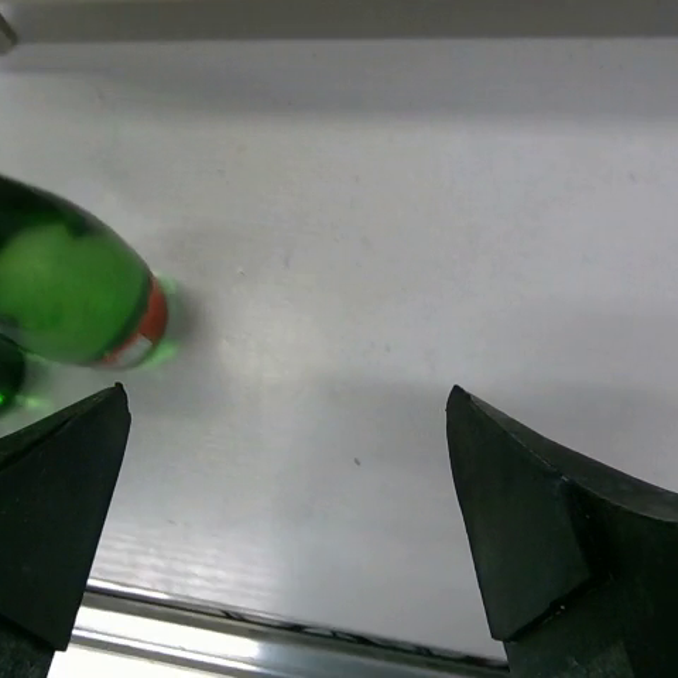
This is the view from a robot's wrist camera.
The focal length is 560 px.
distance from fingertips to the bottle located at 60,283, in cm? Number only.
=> 11.4
